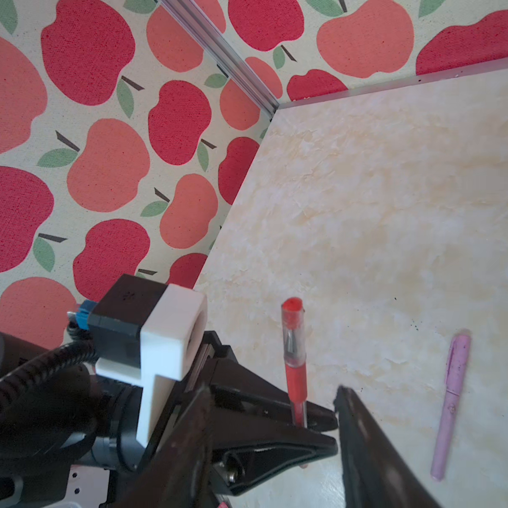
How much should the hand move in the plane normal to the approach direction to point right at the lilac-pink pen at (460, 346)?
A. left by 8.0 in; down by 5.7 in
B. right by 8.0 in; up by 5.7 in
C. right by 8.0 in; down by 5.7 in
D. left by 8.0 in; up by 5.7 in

C

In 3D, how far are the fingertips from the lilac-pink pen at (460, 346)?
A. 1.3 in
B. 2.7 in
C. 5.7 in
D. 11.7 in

D

